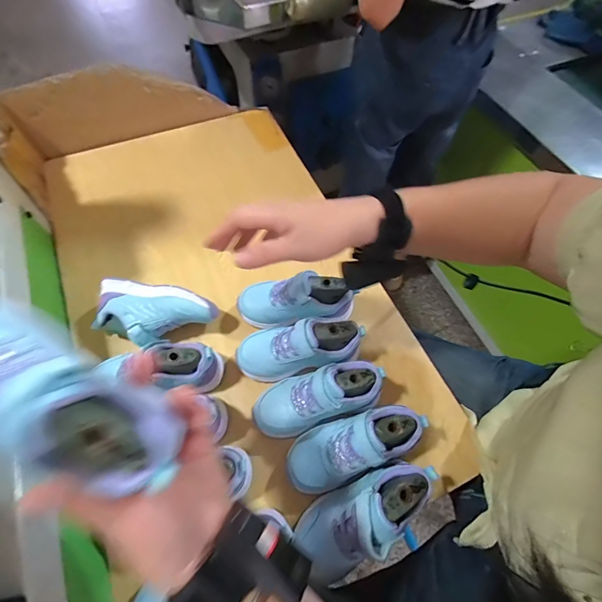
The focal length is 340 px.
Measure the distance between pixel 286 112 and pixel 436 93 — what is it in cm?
57.4

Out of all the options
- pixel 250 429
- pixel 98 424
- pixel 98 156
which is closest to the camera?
pixel 98 424

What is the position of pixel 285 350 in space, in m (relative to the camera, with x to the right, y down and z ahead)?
(-0.020, 0.065, 0.443)

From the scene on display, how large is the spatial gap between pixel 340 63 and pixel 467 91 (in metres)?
0.42

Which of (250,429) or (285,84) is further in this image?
(285,84)

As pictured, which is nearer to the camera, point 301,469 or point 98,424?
point 98,424

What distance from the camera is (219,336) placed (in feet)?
1.67

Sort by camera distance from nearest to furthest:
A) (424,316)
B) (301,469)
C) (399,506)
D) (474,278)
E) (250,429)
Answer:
(399,506) < (301,469) < (250,429) < (474,278) < (424,316)

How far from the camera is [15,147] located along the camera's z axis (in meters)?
0.56

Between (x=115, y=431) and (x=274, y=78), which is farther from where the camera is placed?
(x=274, y=78)

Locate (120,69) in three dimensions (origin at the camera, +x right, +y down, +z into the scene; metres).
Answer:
(-0.321, -0.412, 0.605)

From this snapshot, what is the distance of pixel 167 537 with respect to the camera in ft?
0.71

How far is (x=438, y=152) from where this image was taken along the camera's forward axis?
0.94 meters

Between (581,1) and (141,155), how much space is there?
144.9 centimetres

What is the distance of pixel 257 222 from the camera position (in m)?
0.33

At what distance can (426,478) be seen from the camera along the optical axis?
365 mm

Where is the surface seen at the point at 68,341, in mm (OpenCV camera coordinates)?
(-149, 26, 217)

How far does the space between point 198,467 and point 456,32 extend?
79.1 centimetres

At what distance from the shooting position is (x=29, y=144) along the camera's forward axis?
0.64m

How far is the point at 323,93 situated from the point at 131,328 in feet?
3.35

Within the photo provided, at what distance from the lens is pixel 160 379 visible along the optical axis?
0.42 m

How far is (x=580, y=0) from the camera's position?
108.1 cm

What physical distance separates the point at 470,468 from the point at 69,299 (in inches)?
24.38
